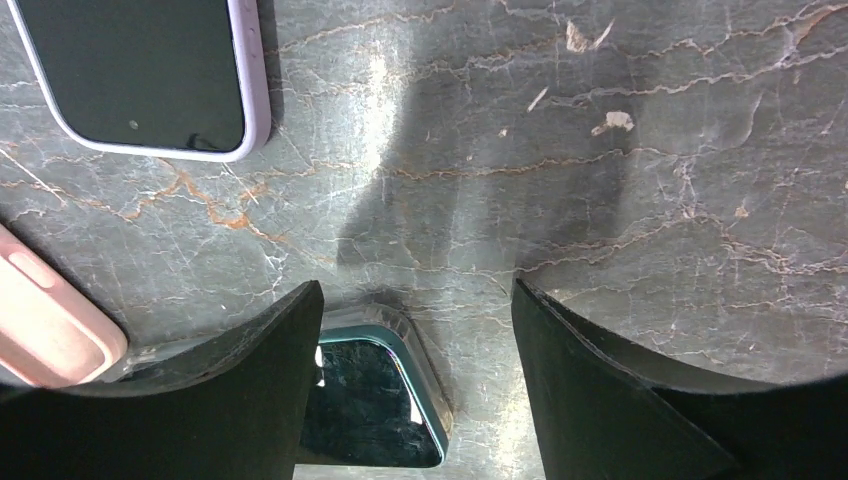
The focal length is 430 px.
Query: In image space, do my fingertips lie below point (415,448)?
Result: No.
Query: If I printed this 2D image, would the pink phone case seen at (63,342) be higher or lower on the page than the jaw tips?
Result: Lower.
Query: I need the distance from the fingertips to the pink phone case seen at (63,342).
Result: Approx. 19.5 cm.
